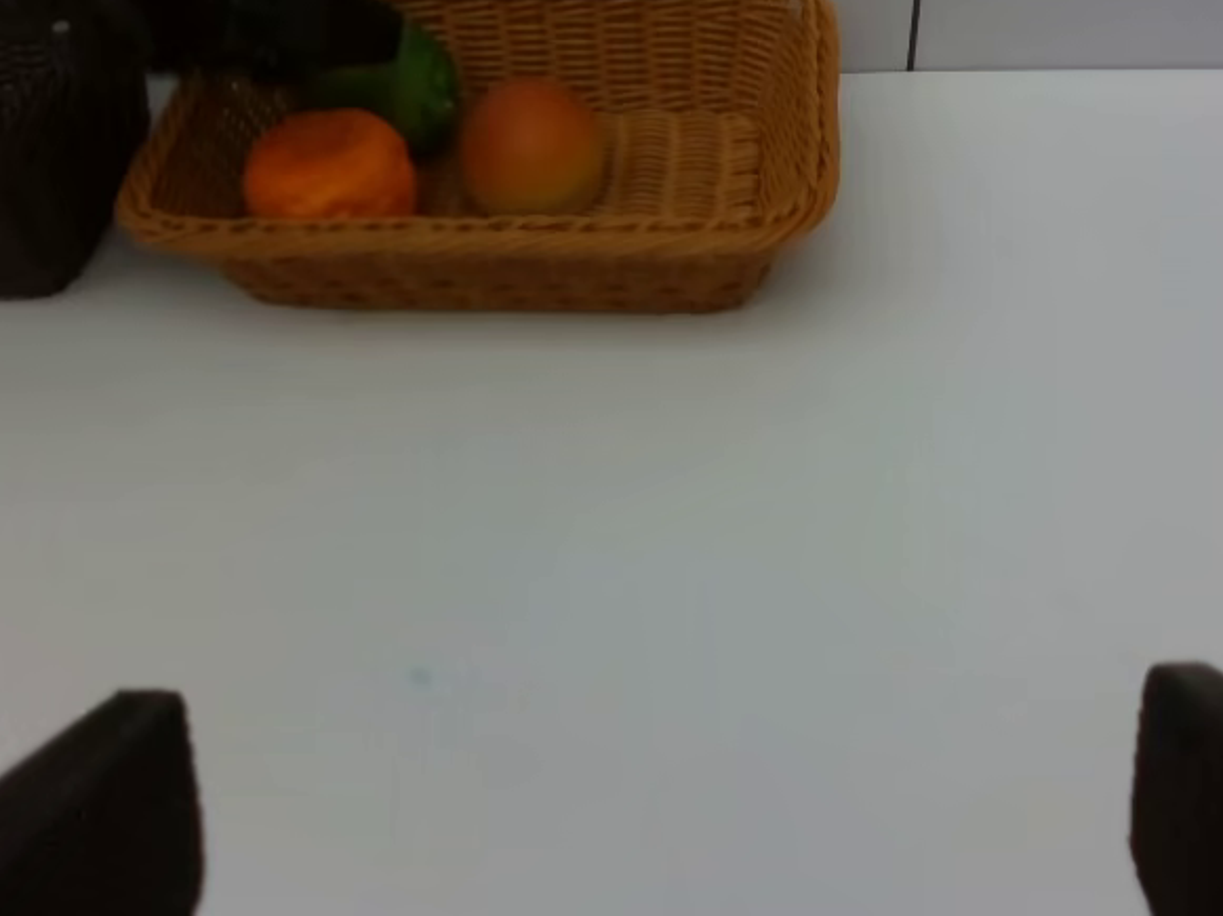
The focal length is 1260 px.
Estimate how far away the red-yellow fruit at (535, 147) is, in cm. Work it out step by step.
Actual size ≈ 6.4 cm
Edge pixels: (462, 147), (605, 147)
Size in pixels = 605 − 462 = 143 px
Depth = focal length × actual size ÷ size in pixels = 1260 × 6.4 ÷ 143 = 56.4 cm
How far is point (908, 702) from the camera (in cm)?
41.4
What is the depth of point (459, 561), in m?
0.472
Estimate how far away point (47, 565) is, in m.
0.488
